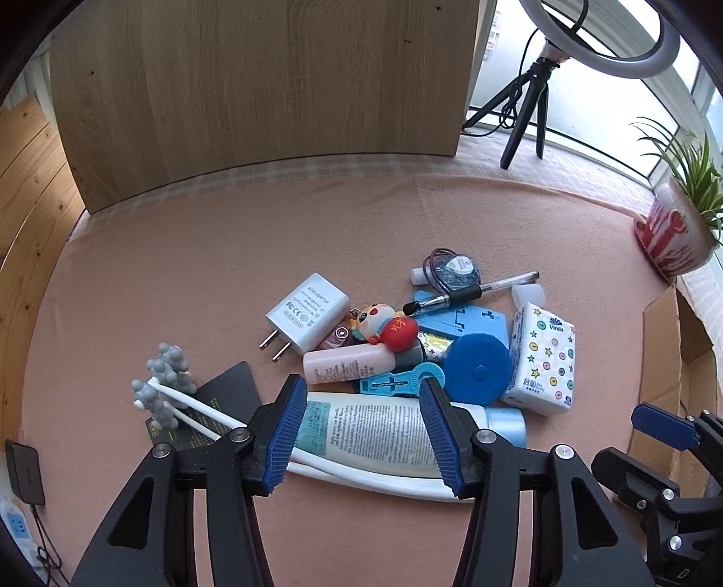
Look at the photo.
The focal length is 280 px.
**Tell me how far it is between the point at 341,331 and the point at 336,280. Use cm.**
5.0 centimeters

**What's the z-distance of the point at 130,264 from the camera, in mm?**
210 millimeters

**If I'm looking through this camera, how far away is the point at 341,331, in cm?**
17.9 centimeters

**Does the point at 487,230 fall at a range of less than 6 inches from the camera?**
no

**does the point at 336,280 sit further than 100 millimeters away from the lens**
yes

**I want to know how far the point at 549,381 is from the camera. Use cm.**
15.3 centimeters

